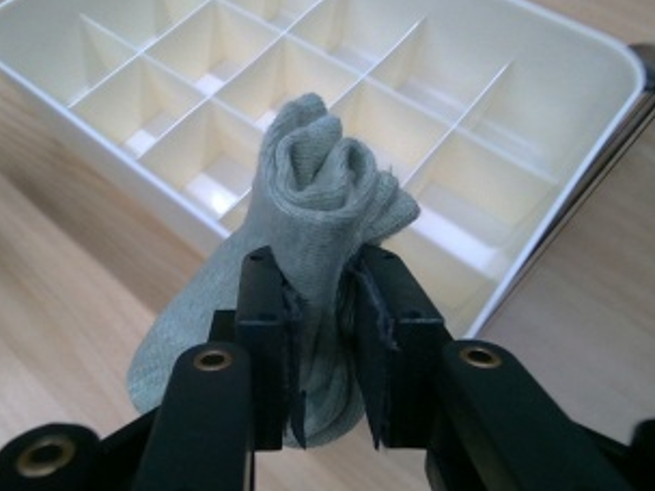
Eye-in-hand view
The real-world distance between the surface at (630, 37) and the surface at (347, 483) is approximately three hundred fifty-three millimetres.
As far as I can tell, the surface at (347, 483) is two hundred fifteen millimetres from the camera.
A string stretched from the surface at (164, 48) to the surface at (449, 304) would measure two hundred twenty-five millimetres.
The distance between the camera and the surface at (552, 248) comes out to two hundred seventy-three millimetres.
